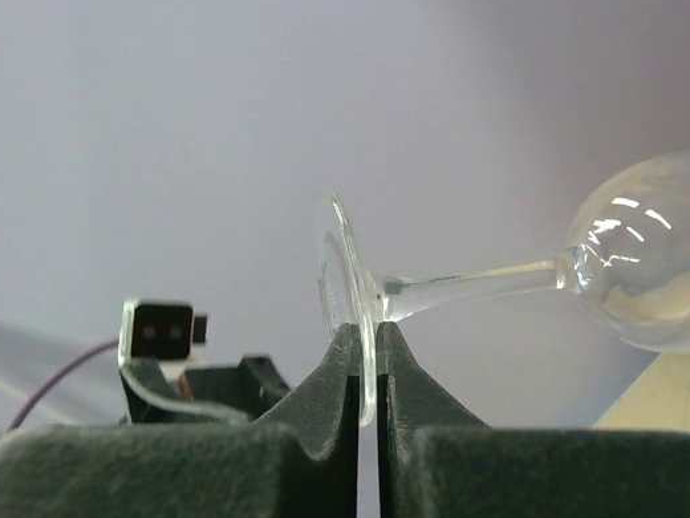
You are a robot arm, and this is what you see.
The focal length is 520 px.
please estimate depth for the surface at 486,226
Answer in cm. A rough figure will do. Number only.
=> 65
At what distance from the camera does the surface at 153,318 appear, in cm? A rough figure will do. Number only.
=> 36
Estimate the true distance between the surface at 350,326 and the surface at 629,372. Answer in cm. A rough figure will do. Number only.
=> 71
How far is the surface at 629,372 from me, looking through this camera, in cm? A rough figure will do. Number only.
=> 70
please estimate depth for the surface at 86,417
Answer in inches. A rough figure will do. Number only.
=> 29
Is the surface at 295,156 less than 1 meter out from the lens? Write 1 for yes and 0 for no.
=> 1
